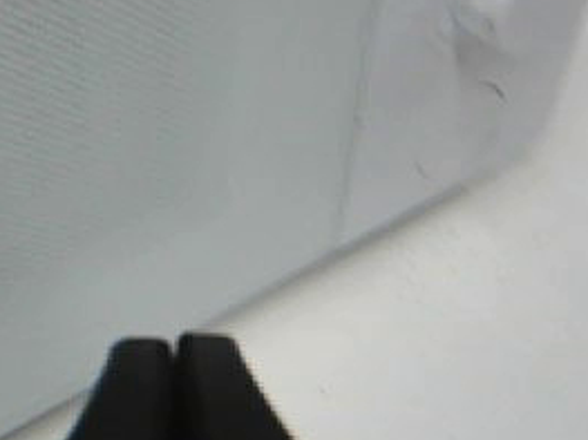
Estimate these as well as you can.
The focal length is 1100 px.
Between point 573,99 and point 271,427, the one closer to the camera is point 271,427.
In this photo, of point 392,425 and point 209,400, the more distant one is point 392,425.
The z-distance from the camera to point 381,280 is 36.9 cm.
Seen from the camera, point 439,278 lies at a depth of 37.2 cm.
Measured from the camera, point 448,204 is 39.5 cm away.
